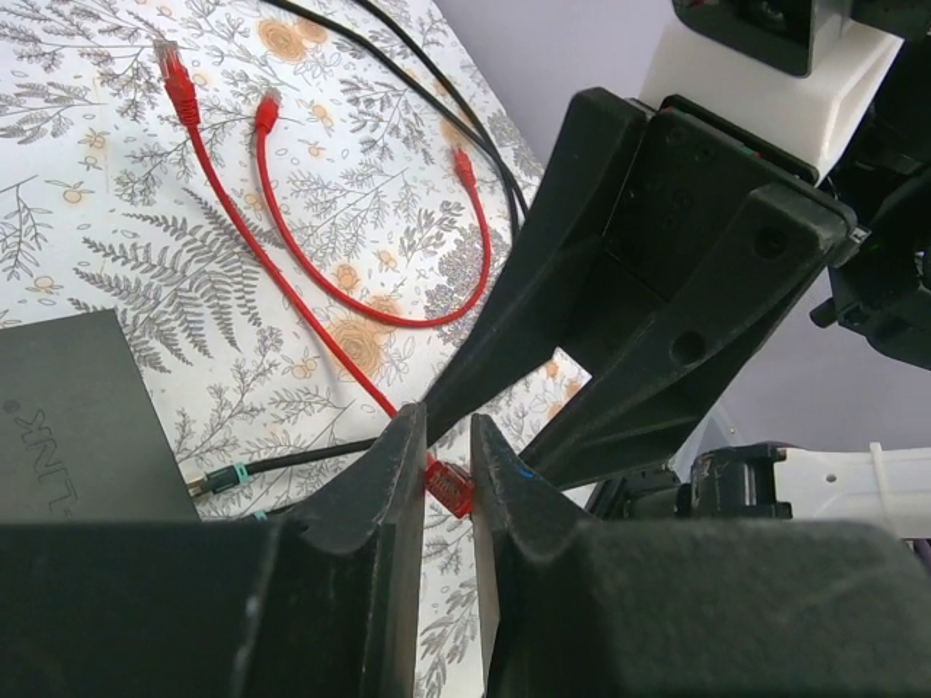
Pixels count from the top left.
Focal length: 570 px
<question>With x growing to the right, is centre_x minus the red plug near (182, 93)'s x less than zero?</question>
<answer>No.</answer>
<question>A hand reaching in from which edge of the photo is less likely to knock the dark-grey switch box near (85, 451), right or left?</question>
<answer>Right.</answer>
